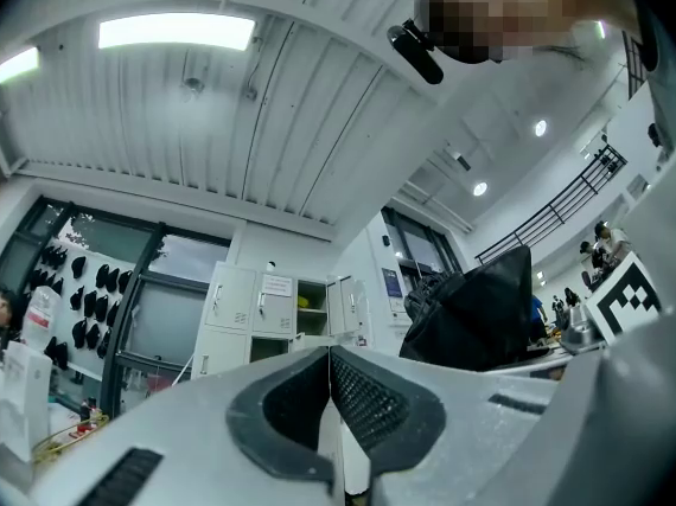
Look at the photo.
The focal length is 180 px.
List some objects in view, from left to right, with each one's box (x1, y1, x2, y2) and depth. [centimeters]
1. white metal locker: [191, 328, 249, 379]; 90.2 cm
2. white metal locker: [205, 265, 256, 331]; 112.5 cm
3. white metal locker: [253, 275, 295, 335]; 118.1 cm

